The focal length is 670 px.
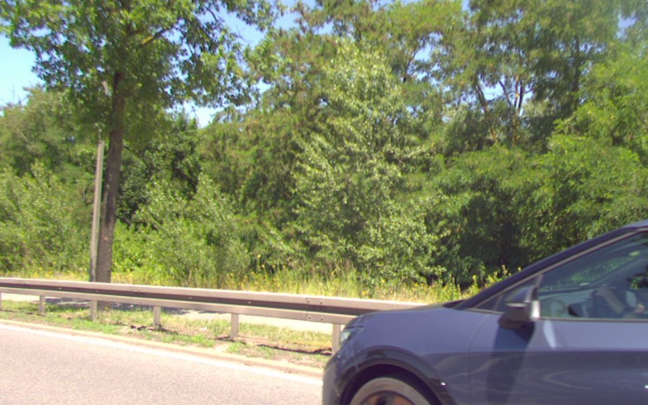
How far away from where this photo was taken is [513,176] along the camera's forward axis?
19577 mm

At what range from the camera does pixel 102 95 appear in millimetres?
13188

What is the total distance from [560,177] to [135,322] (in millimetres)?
12623

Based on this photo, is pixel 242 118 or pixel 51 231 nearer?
pixel 51 231

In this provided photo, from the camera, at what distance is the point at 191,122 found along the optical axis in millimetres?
40958

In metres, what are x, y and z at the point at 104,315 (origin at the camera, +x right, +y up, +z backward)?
(-4.27, -2.16, -13.27)

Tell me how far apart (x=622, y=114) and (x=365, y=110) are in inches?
255

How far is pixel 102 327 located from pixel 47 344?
131 cm

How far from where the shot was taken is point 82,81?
41.7ft

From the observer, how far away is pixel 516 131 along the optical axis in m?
23.2

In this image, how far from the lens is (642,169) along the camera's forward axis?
46.1 ft

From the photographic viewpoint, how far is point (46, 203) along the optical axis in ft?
96.6

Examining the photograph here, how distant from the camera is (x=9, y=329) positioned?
471 inches

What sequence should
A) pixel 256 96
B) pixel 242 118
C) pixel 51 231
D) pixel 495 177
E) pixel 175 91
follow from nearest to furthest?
pixel 256 96
pixel 175 91
pixel 495 177
pixel 51 231
pixel 242 118

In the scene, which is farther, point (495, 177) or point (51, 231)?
point (51, 231)

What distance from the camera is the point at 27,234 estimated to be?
33.9 meters

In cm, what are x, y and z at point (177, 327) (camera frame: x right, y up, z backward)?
(-251, -209, -1162)

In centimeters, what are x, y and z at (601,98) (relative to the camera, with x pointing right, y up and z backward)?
(719, 262, -1700)

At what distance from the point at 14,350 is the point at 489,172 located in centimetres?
1320

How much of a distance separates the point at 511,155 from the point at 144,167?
98.9 ft

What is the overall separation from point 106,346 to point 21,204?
86.9 feet

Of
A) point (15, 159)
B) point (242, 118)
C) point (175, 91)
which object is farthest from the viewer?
point (15, 159)

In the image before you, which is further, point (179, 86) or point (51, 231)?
point (51, 231)
